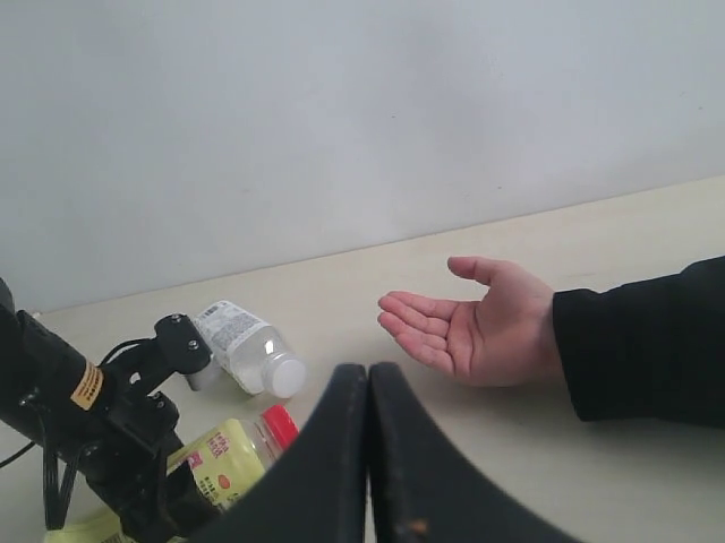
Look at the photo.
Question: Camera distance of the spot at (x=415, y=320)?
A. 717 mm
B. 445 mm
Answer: B

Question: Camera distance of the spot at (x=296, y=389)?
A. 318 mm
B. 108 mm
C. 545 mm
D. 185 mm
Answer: C

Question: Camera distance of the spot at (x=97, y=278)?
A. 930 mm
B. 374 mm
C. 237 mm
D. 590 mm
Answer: A

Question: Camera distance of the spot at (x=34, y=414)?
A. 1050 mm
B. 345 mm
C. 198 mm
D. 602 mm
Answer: B

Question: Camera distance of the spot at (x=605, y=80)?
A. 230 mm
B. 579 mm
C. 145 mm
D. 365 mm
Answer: B

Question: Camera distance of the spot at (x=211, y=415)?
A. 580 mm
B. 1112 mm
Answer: A

